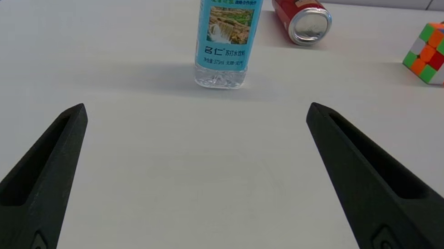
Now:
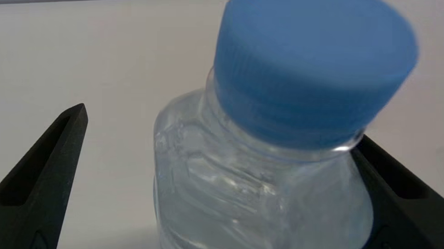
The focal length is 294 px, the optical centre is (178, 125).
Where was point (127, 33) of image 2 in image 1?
[180, 4]
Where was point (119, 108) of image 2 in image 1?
[173, 27]
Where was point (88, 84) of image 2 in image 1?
[156, 18]
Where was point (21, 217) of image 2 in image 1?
on the gripper
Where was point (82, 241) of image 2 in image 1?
[150, 62]
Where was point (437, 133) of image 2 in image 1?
[366, 57]
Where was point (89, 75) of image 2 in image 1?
[157, 15]
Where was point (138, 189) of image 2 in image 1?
[181, 52]
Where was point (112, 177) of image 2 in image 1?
[167, 47]
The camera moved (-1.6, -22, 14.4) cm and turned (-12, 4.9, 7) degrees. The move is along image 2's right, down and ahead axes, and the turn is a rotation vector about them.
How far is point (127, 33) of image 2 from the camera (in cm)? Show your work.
Match in image 1: (180, 4)
Lens distortion: small
Without the rotation = (180, 4) rotated by (12, -4.9, -7) degrees = (133, -75)
Parallax in y = -75 - 33 = -108 px
Pixels from centre = -75 - 125 = -200 px
Depth = (focal length · move down - pixels from centre · move ahead) / parallax = (294 · (-22) - (-200) · 14.4) / (-108) = (-6468 - (-2880)) / (-108) = -3588 / (-108) = 33.2 cm
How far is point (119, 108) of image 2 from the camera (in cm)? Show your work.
Match in image 1: (173, 27)
Lens distortion: small
Without the rotation = (173, 27) rotated by (12, -4.9, -7) degrees = (129, -45)
Parallax in y = -45 - 108 = -153 px
Pixels from centre = -45 - 125 = -170 px
Depth = (focal length · move down - pixels from centre · move ahead) / parallax = (294 · (-22) - (-170) · 14.4) / (-153) = (-6468 - (-2448)) / (-153) = -4020 / (-153) = 26.3 cm
